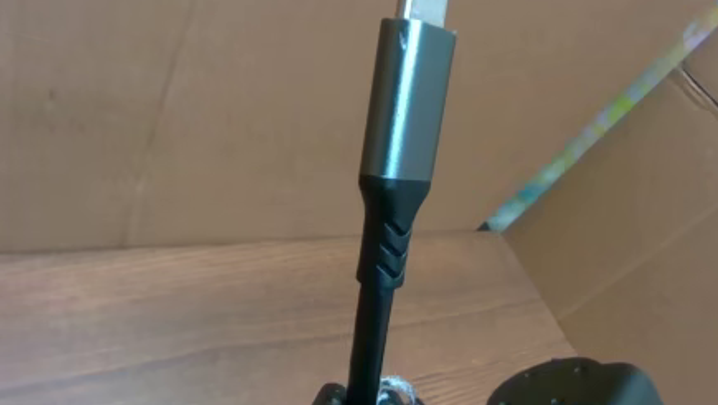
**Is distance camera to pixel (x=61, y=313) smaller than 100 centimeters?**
Yes.

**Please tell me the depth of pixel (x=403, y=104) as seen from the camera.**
8.9 centimeters.

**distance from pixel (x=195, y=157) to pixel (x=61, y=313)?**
23.0 centimeters.

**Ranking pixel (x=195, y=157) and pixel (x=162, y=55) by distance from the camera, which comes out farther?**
Pixel (x=195, y=157).

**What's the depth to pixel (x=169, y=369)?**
61.4 centimeters.

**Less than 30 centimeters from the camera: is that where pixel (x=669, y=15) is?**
No.

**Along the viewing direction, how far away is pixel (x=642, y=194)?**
89.0 centimeters.

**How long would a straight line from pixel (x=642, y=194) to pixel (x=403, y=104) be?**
92.9 centimeters.

